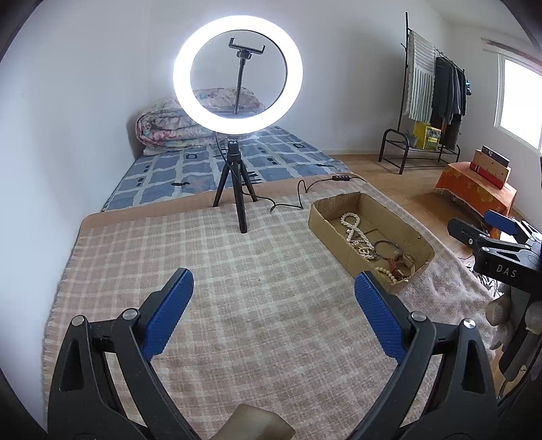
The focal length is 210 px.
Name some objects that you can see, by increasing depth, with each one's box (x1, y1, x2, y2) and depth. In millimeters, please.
white ring light: [173, 16, 303, 135]; 329 mm
brown bracelet: [393, 253, 416, 279]; 352 mm
pearl necklace: [340, 212, 378, 260]; 420 mm
cardboard box: [309, 192, 435, 293]; 467 mm
yellow box: [413, 122, 441, 150]; 1668 mm

